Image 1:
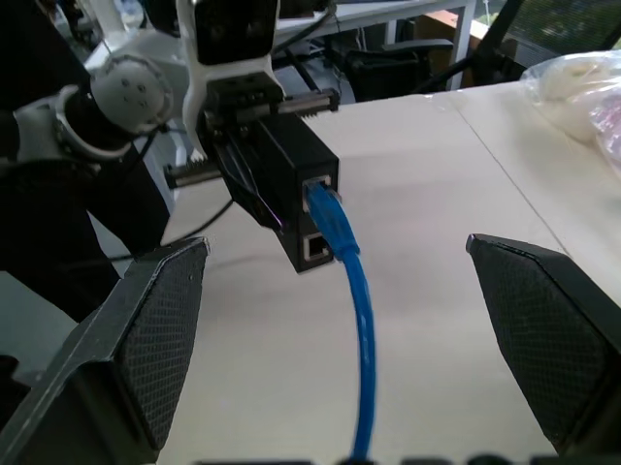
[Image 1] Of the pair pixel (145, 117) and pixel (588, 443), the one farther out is pixel (145, 117).
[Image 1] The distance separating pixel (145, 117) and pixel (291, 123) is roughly 16.4 centimeters.
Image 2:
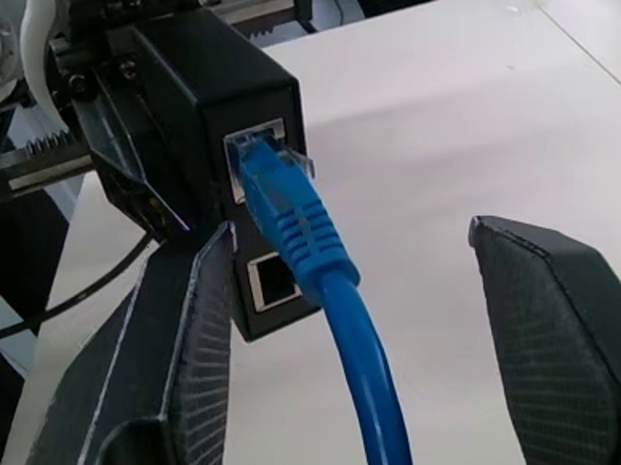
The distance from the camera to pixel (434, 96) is 47.1 centimeters.
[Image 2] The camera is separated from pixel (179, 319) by 7.0 centimeters.
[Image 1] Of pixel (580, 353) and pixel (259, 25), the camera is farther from pixel (259, 25).
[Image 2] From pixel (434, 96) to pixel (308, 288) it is 40.3 centimeters.
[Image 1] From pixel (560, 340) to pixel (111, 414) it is 7.7 centimeters.
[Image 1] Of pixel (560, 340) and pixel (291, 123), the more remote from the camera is pixel (291, 123).
